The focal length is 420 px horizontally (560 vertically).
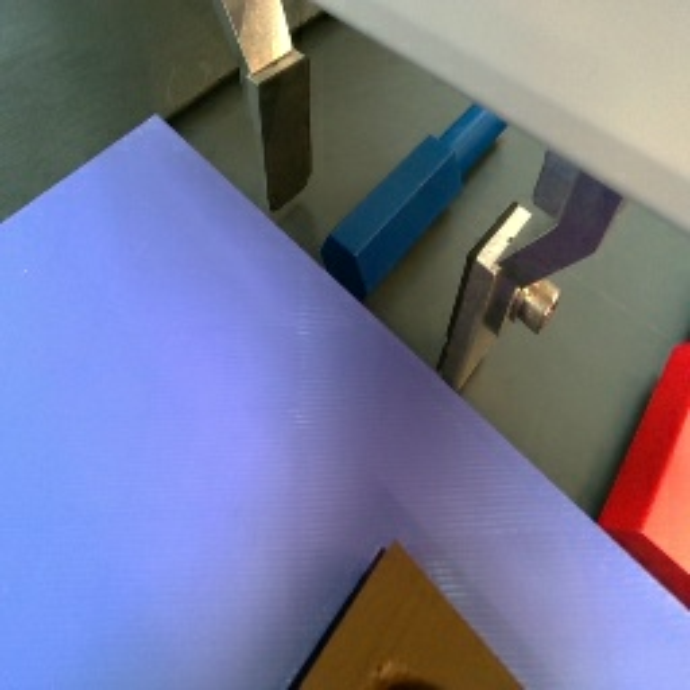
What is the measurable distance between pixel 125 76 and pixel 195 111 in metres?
0.033

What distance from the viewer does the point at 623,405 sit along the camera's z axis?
0.424 feet

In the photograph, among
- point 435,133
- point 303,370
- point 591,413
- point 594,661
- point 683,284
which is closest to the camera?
point 594,661

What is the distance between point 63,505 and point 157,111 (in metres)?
0.165

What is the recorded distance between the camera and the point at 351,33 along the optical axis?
0.236 meters

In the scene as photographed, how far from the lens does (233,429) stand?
0.070 meters

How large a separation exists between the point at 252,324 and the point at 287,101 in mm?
93

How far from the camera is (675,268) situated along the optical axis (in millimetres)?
153

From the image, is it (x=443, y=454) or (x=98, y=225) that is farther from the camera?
(x=98, y=225)

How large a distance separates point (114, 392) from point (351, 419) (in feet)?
0.138

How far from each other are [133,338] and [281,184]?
0.335 feet

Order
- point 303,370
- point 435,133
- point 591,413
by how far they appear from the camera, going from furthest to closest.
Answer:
point 435,133 > point 591,413 > point 303,370

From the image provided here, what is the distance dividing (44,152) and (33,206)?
0.309ft

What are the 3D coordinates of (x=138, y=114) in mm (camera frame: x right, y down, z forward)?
(-89, -78, 187)

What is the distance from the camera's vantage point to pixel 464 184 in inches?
6.96

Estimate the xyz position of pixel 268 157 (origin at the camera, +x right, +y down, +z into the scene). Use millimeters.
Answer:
(-26, -53, 157)

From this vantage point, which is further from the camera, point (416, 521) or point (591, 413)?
point (591, 413)

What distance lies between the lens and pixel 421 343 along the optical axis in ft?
0.467

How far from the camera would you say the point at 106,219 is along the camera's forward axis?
3.70 inches

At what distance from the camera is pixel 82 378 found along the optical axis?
0.076 meters

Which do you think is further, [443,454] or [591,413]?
[591,413]

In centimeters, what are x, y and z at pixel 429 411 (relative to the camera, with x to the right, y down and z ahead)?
(1.5, 0.8, 7.0)

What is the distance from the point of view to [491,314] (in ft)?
0.368
